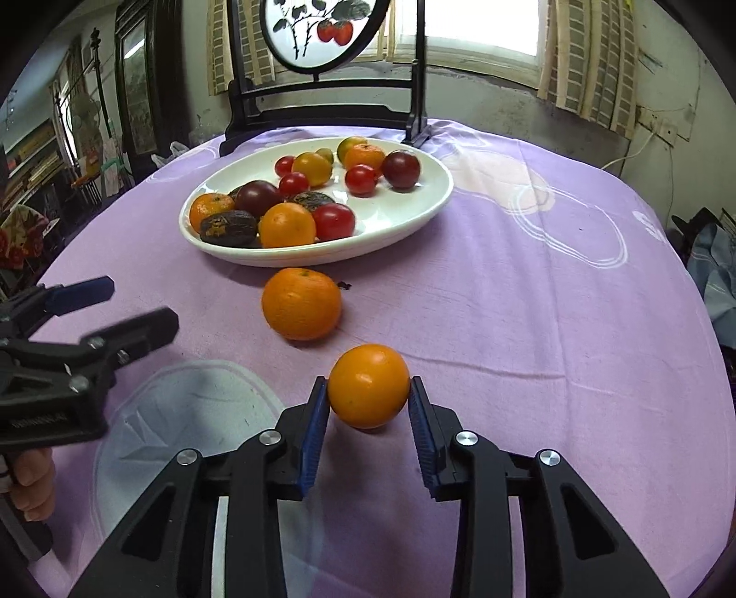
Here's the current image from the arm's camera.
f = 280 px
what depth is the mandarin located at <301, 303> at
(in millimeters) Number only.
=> 139
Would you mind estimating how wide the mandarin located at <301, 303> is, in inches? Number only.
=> 1.8
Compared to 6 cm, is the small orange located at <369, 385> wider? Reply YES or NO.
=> NO
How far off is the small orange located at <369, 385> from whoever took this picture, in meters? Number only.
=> 0.104
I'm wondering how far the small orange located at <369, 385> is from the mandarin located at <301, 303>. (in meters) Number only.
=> 0.058
